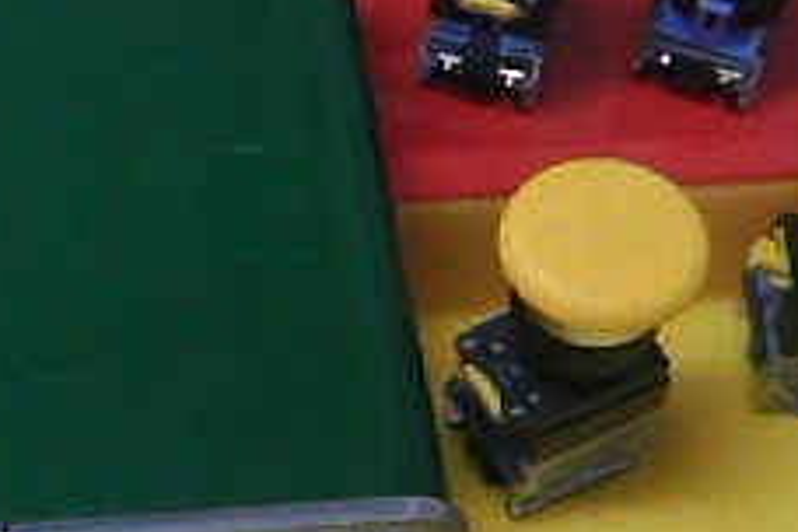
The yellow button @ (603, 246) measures 37 millimetres across.
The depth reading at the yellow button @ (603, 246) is 310 millimetres.
